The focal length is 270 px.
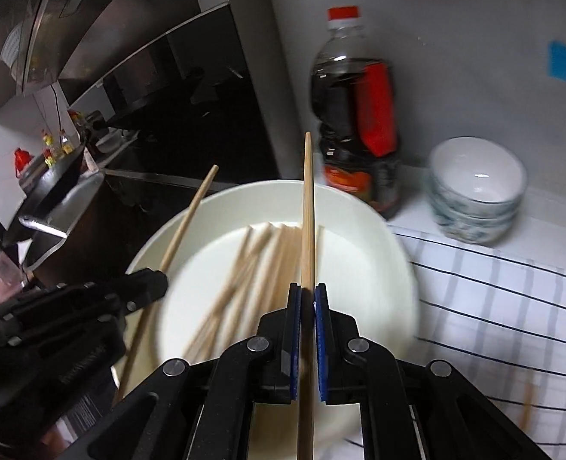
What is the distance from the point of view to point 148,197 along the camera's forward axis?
56.4 centimetres

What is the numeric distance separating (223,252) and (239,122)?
0.182 metres

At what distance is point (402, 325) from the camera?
6.73 inches

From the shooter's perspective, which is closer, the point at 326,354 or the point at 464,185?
the point at 326,354

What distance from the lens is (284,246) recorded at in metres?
0.309

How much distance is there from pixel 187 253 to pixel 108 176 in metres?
0.738

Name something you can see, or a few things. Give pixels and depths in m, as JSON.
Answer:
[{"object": "white round dish", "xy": [359, 214], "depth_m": 0.252}, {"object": "dark sauce bottle", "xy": [356, 120], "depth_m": 0.255}, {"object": "striped cloth", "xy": [519, 317], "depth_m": 0.185}]

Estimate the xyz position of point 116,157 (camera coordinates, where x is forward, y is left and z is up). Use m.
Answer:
(0.895, 0.682, 0.289)

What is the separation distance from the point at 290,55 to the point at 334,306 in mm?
336

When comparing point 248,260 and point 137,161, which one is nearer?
point 248,260

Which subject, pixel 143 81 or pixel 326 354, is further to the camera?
pixel 143 81

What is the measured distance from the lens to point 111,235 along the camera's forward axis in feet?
0.987

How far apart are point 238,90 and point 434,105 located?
0.255 m

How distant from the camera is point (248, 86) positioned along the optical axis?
0.298 meters

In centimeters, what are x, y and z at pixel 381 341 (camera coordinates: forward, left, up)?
(20.9, -8.6, -9.9)

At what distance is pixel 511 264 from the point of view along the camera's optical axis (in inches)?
8.36

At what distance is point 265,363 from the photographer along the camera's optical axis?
75 mm

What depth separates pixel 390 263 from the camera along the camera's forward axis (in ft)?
0.712
